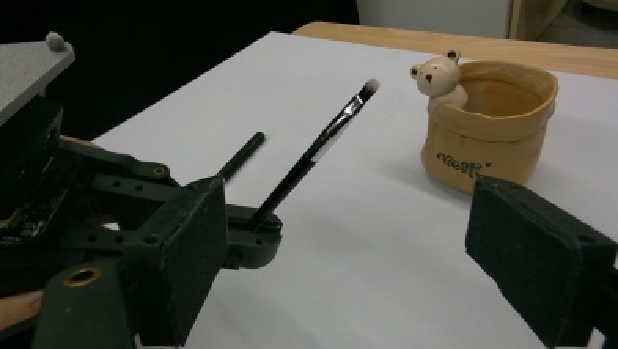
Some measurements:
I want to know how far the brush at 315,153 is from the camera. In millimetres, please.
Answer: 128
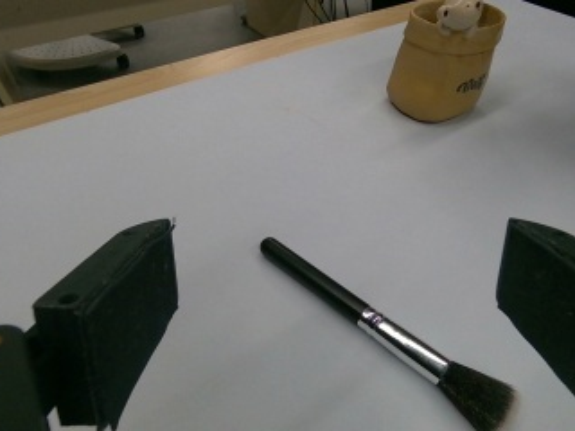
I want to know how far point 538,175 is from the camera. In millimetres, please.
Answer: 283
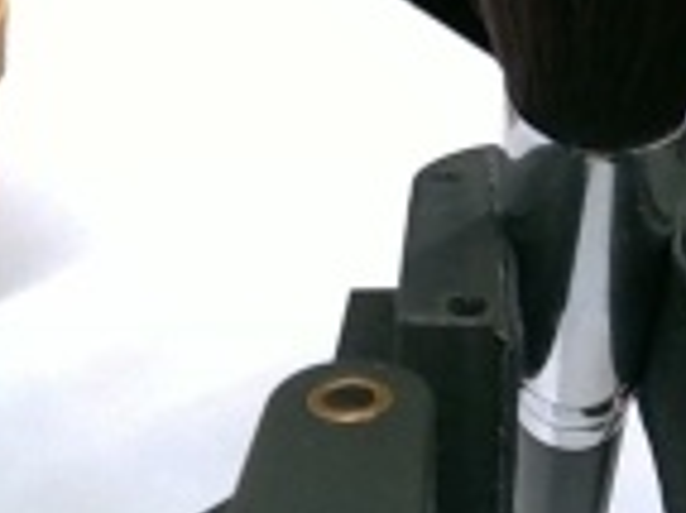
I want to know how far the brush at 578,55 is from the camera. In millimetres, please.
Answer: 74
